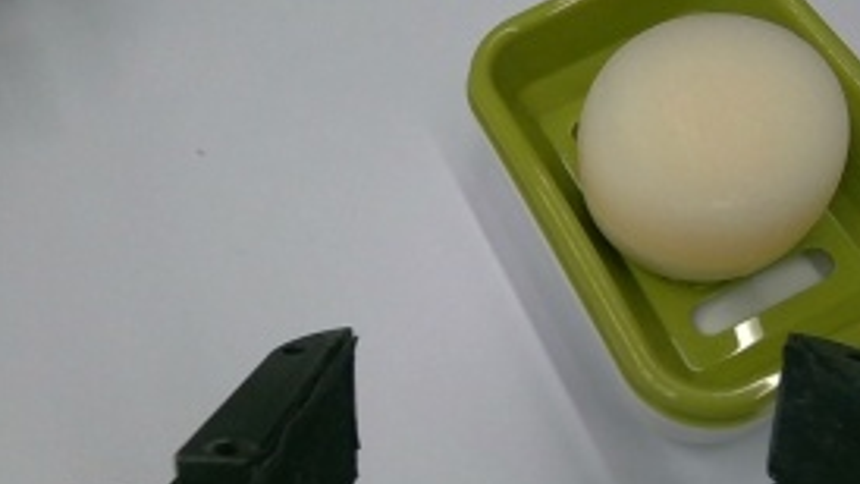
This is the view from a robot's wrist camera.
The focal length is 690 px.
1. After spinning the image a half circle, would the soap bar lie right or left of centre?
left
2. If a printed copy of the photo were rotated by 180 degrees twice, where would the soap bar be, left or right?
right
